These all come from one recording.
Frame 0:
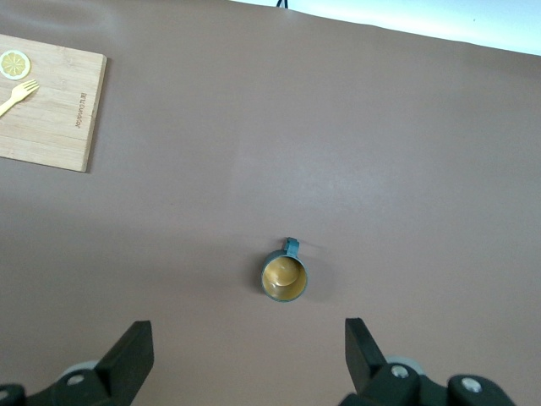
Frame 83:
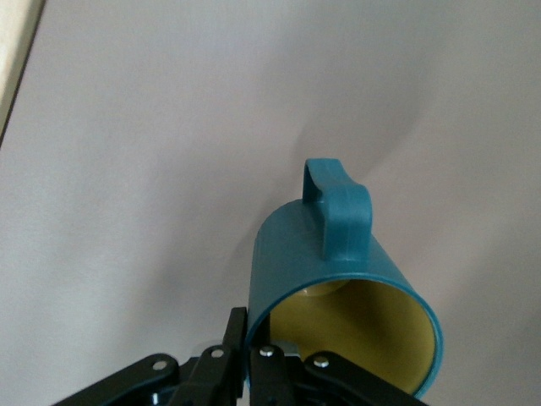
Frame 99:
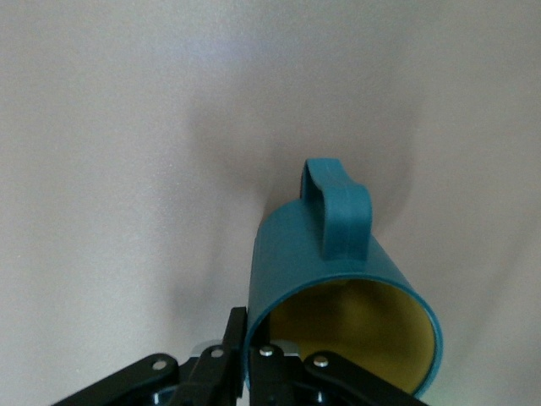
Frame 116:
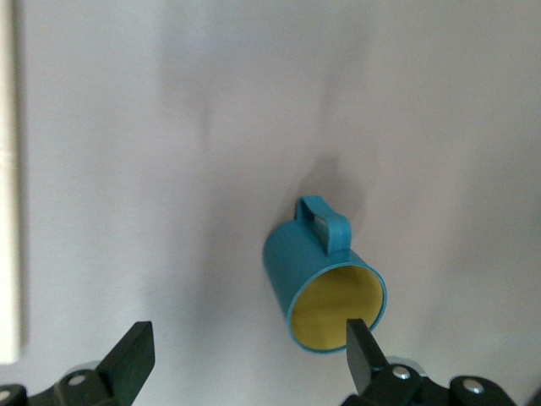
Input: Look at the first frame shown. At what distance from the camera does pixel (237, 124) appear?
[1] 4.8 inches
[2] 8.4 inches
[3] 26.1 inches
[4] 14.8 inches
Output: [3]
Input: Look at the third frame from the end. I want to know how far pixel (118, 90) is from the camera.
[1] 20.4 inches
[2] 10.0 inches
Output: [2]
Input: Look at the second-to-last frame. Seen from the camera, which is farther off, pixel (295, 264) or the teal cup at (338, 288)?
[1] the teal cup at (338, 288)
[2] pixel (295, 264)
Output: [1]
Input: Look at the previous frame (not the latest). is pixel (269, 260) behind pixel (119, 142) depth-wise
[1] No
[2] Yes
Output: [1]
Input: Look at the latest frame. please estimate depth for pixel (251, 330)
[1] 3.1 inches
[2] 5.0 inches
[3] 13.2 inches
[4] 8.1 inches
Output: [3]
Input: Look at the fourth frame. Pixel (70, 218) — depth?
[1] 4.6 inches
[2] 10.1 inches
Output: [2]
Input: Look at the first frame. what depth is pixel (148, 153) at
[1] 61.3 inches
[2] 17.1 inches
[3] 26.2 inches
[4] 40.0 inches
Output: [3]
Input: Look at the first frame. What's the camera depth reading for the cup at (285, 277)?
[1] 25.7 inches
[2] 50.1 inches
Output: [1]
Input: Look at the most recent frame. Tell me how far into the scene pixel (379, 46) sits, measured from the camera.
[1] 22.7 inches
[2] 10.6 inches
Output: [2]
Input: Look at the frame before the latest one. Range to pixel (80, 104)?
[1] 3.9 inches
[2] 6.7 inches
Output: [2]
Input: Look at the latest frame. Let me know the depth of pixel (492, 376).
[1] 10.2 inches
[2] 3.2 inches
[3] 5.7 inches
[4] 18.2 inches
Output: [4]
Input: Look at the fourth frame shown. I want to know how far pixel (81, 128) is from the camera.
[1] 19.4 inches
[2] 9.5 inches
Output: [2]
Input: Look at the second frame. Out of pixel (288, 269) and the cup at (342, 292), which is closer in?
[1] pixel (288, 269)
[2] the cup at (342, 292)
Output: [1]
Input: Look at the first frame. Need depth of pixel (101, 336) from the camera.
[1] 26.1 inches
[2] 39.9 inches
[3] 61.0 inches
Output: [1]
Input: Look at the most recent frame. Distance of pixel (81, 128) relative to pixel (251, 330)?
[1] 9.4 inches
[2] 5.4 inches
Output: [1]
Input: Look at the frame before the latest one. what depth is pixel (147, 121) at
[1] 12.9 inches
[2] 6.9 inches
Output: [2]
